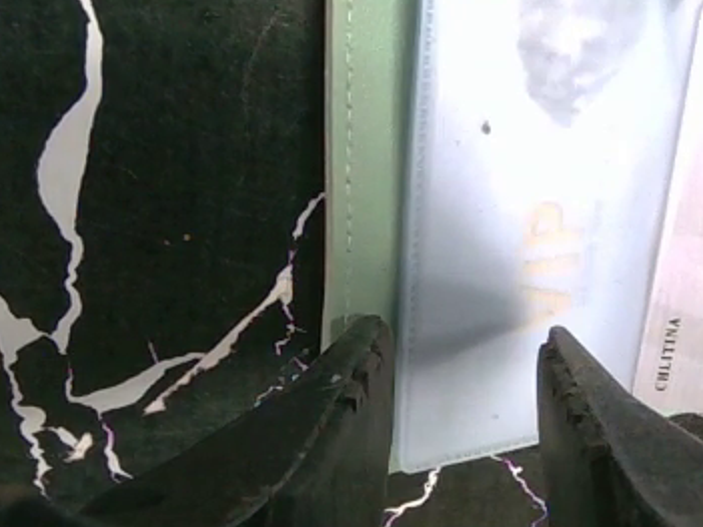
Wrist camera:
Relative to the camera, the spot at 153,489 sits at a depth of 8.1 centimeters.
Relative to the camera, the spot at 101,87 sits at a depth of 12.9 centimeters.
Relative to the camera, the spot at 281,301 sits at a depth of 15.3 centimeters.
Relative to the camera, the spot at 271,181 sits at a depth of 14.1 centimeters.
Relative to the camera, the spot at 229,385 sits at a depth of 16.0 centimeters.
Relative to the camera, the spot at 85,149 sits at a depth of 13.3 centimeters.
